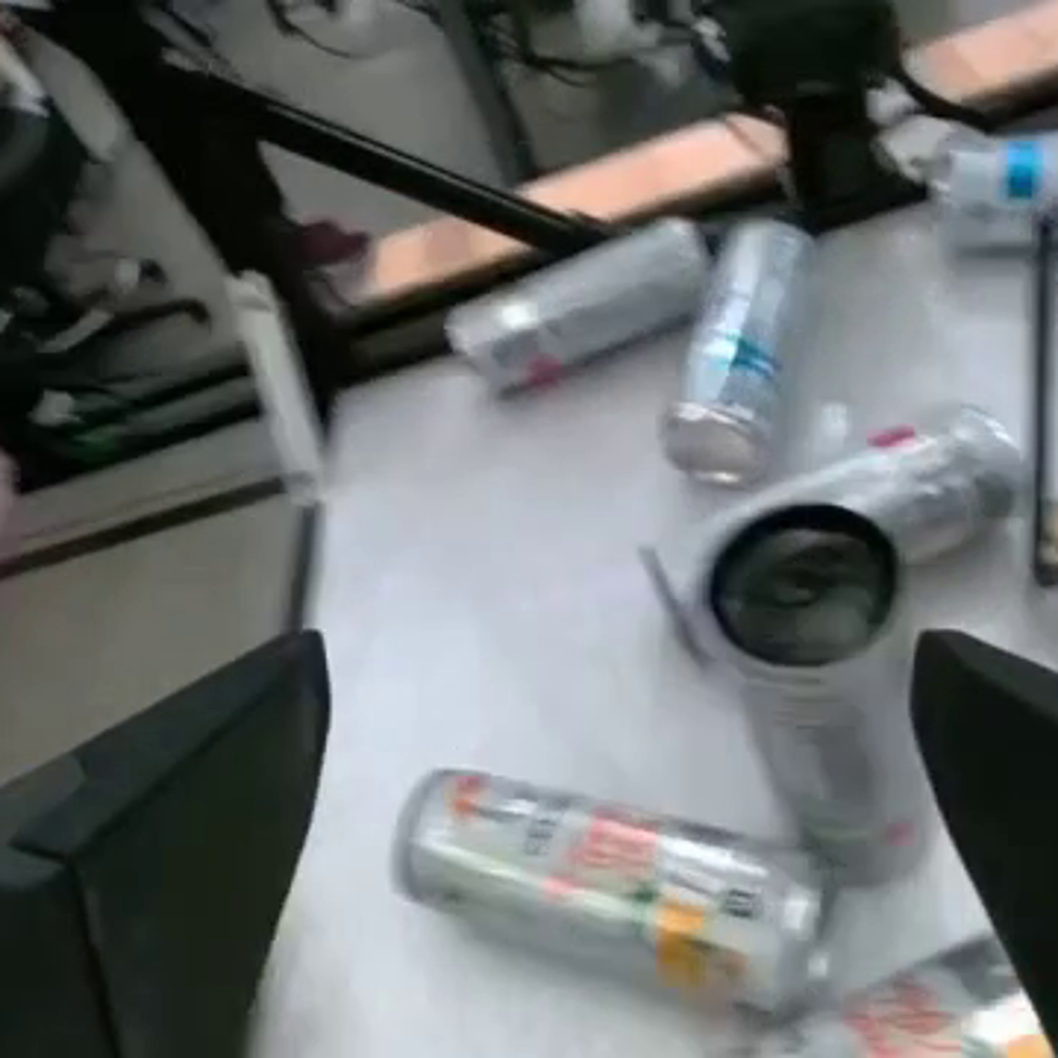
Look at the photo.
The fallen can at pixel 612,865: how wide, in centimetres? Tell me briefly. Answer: The real width of the fallen can at pixel 612,865 is roughly 5.6 centimetres.
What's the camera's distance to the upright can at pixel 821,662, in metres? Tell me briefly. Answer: In this image, the depth of the upright can at pixel 821,662 is roughly 0.246 metres.
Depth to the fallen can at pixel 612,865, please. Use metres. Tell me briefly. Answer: The fallen can at pixel 612,865 has a depth from the camera of 0.329 metres.
